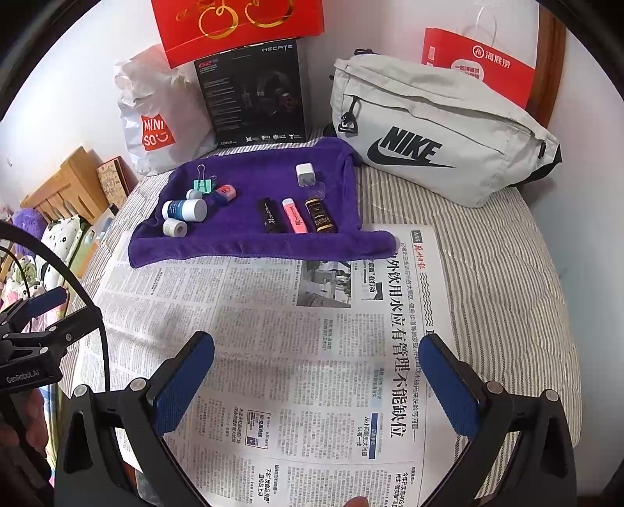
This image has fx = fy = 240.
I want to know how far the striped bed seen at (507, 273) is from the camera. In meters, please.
0.27 m

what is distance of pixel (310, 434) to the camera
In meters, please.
0.19 m

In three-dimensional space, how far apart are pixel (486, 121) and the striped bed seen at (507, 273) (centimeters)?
22 cm

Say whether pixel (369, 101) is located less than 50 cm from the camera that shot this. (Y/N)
Y

